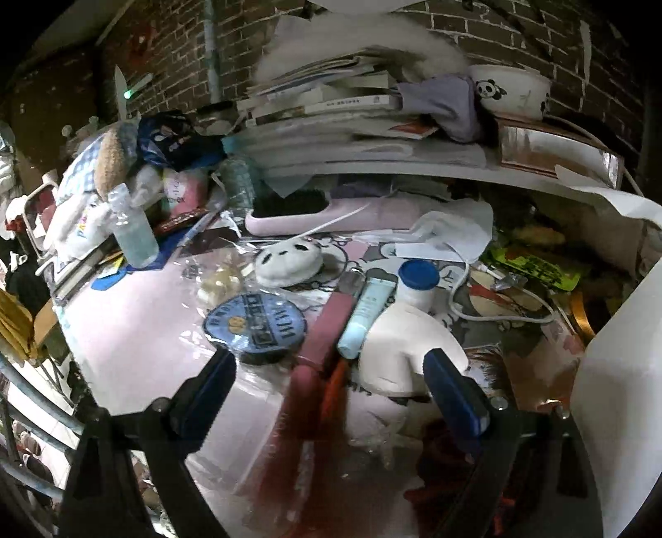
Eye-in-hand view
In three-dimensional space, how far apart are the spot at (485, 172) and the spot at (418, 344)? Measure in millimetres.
174 mm
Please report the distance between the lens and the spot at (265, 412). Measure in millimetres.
136 mm
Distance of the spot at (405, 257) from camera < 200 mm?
No
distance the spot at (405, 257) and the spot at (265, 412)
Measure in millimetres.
184 mm
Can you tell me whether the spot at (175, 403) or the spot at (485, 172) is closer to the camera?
The spot at (175, 403)
